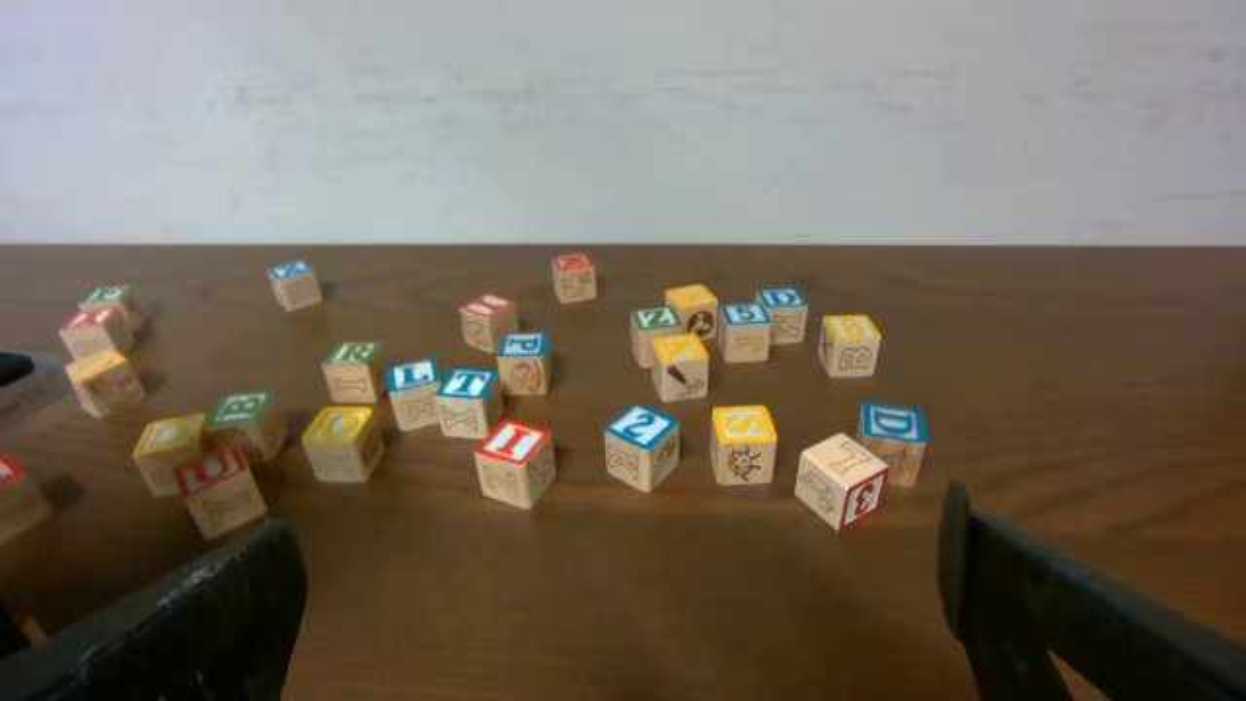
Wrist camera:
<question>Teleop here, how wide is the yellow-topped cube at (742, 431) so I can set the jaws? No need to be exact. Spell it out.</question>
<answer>three centimetres</answer>
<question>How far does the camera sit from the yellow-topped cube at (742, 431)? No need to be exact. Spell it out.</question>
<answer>thirty-two centimetres</answer>
